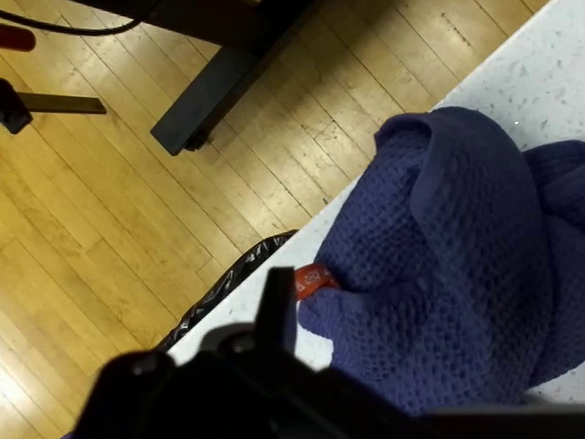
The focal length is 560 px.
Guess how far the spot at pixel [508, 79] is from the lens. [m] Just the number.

0.253

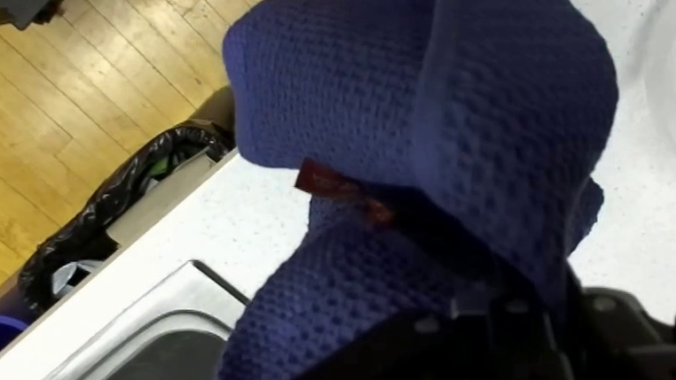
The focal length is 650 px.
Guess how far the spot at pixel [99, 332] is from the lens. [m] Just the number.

0.595

